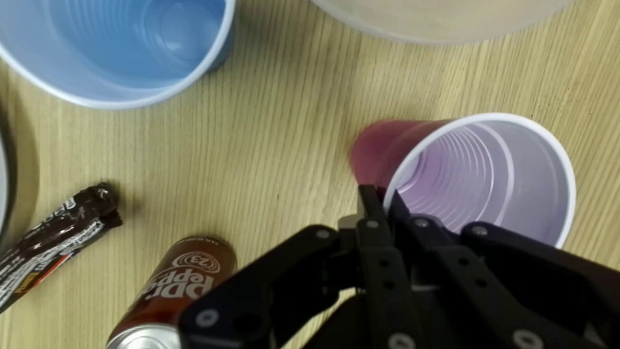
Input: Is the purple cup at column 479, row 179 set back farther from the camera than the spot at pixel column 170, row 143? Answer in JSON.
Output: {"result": false}
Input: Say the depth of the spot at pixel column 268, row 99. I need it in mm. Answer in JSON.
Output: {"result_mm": 256}
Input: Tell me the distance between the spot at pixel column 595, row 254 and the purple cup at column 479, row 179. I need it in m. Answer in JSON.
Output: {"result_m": 0.173}
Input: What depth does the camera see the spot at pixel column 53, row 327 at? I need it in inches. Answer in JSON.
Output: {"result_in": 11.2}
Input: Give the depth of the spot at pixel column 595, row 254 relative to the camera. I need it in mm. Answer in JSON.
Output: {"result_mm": 305}
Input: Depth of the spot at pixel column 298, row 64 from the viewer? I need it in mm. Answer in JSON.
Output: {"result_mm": 252}
